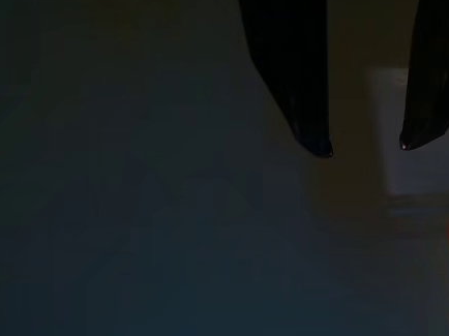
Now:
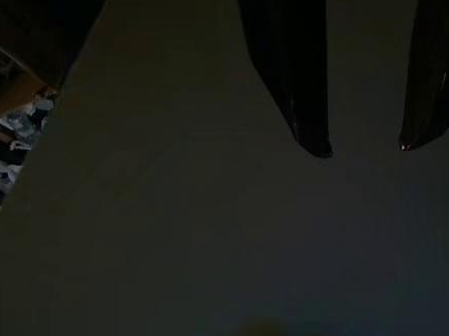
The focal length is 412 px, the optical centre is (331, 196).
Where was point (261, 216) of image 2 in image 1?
out of view
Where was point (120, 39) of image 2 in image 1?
out of view
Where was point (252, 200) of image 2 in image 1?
out of view
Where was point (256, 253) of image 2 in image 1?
out of view
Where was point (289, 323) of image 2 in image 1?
out of view
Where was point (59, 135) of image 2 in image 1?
out of view
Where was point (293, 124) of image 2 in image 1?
on the gripper
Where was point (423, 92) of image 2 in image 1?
on the gripper
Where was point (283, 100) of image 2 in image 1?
on the gripper
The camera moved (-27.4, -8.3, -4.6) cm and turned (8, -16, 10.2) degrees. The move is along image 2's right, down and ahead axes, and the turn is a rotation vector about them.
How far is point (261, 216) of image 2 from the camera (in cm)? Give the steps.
Same point in image 1: out of view, so can't triangulate
Depth ≈ 29.6 cm
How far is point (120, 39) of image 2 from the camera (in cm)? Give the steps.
Same point in image 1: out of view, so can't triangulate
Depth ≈ 31.4 cm
